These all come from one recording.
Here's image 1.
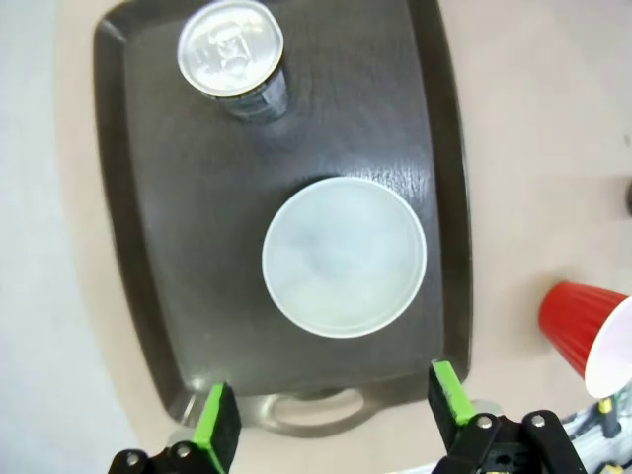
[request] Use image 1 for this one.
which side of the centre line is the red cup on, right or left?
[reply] right
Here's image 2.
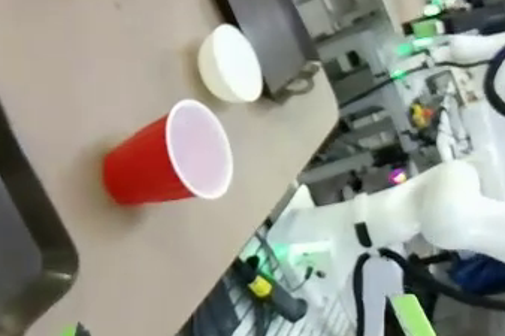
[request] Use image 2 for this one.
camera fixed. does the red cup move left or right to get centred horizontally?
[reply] right
